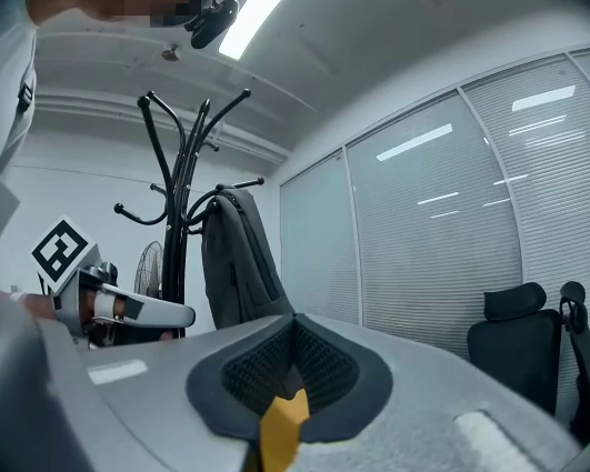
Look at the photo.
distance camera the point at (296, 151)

2.02 m

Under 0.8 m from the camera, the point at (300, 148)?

no

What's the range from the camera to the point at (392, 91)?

1.05 m

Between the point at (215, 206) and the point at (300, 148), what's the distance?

1.99 m

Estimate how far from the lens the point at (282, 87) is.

1.76 m

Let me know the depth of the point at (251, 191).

2.19 m

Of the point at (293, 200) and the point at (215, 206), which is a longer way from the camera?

the point at (293, 200)

